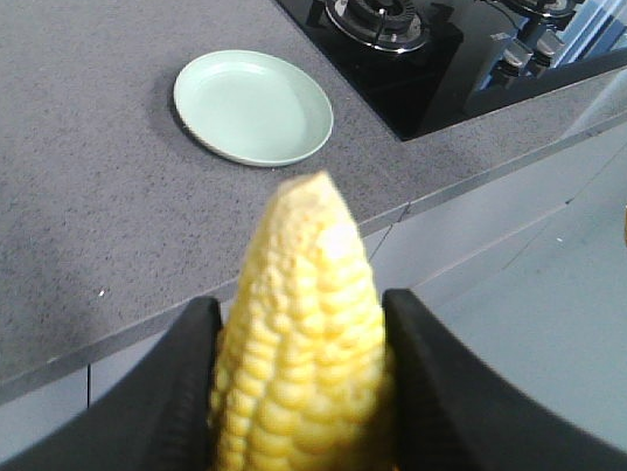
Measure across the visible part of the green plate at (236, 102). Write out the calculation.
Actual size ~ 19.5 cm
Opposite edges: (175, 82), (329, 134)
Size in pixels = sqrt((329 - 175)**2 + (134 - 82)**2) = 163 px
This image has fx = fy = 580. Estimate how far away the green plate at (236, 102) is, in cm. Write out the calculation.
Distance = focal length * actual size / size in pixels = 580 * 19.5 / 163 = 69.4 cm
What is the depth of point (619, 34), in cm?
114.5
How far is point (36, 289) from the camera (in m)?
0.505
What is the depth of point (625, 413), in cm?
158.5
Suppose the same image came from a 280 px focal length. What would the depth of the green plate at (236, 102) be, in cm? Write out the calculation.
Distance = focal length * actual size / size in pixels = 280 * 19.5 / 163 = 33.5 cm
